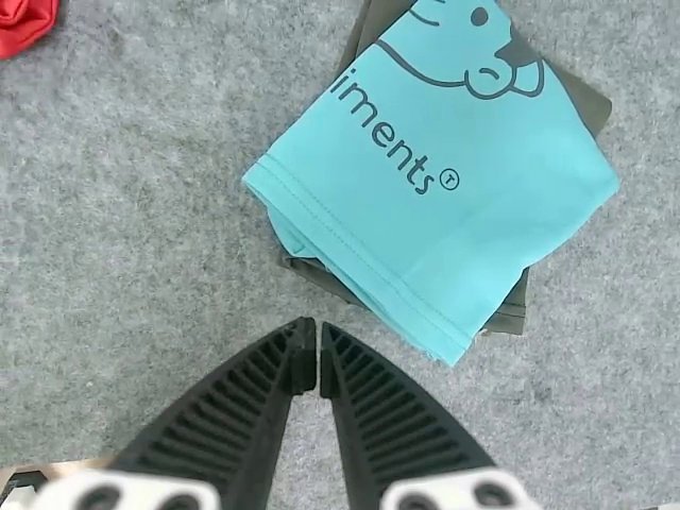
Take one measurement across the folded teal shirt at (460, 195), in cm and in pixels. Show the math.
Actual size ≈ 13.8 cm
Edge pixels: (341, 76), (529, 264)
Size in pixels = √((529 − 341)² + (264 − 76)²) = 266 px
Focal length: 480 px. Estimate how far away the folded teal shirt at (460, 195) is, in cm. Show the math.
Depth = focal length × actual size / size in pixels = 480 × 13.8 / 266 = 24.9 cm
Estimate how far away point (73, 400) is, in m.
0.26
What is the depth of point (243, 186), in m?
0.27
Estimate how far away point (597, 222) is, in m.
0.32
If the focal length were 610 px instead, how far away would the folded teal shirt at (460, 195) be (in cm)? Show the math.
Depth = focal length × actual size / size in pixels = 610 × 13.8 / 266 = 31.6 cm
